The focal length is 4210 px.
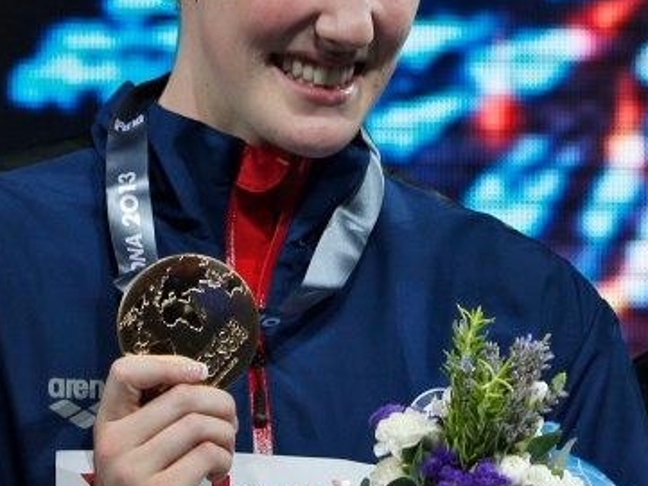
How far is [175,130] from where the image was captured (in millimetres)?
5110

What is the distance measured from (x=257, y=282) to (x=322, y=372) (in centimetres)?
18

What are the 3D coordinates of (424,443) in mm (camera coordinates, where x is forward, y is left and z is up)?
(4303, -102, -205)

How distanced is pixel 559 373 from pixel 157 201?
27.5 inches

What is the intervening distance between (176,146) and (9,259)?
263mm

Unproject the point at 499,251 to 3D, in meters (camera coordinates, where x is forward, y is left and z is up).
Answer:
(5.21, -0.22, -0.01)

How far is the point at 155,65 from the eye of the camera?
7.78 metres

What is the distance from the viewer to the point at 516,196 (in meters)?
8.12

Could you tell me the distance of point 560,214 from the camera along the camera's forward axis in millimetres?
8174

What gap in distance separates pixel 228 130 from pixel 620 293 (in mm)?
3245

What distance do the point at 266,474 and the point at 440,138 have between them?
3.35 meters

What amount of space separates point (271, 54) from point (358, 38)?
146 millimetres

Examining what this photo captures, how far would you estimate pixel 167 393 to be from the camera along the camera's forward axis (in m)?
4.39

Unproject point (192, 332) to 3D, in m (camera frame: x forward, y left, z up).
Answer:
(4.60, 0.14, -0.10)

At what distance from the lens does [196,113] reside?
5161 mm

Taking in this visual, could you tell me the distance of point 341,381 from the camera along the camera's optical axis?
4.92 metres

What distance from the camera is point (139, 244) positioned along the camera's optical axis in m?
4.94

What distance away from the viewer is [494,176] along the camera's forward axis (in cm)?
811
